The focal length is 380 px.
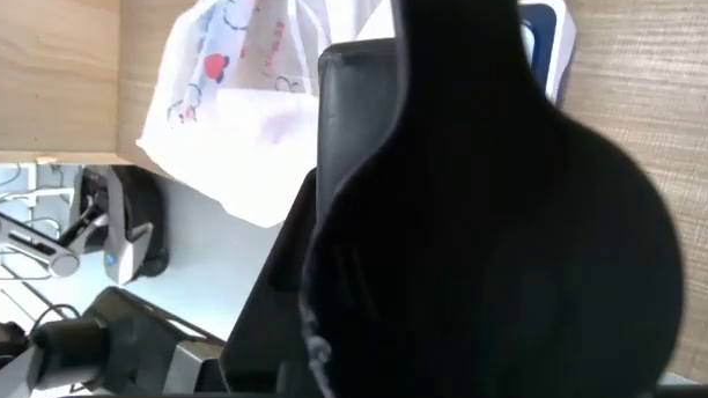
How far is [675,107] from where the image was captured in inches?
9.53

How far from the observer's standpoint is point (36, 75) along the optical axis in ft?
1.76

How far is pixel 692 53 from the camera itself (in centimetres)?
23.7

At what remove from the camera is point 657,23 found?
0.806 ft

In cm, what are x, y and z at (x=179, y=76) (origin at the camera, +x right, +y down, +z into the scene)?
(-16.8, -11.9, 36.0)

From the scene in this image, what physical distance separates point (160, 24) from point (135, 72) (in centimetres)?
9.4

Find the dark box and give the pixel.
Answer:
[353,113]

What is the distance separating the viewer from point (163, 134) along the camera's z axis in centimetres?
35.6

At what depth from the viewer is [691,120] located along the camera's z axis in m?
0.24

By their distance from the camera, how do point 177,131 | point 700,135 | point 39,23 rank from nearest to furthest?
point 700,135 < point 177,131 < point 39,23

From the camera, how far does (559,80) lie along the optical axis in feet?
0.89

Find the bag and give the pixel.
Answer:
(240, 87)

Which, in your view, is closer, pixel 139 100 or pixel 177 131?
pixel 177 131

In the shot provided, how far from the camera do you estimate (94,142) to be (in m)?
0.62

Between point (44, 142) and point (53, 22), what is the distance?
6.96 inches

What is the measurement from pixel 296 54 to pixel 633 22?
30.6cm

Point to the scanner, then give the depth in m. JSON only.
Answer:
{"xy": [550, 35], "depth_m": 0.252}

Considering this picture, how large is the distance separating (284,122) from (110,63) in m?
0.45

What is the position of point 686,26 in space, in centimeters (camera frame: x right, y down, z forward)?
(21.8, -11.3, 23.8)
